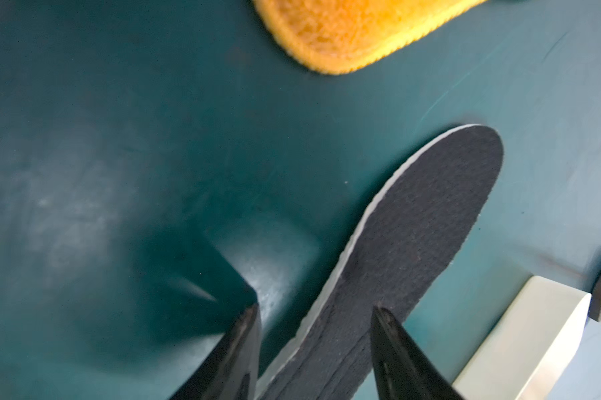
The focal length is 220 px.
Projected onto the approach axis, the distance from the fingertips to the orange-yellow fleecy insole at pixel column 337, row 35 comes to 0.9 inches.
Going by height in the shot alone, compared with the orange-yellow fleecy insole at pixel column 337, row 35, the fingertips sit lower.
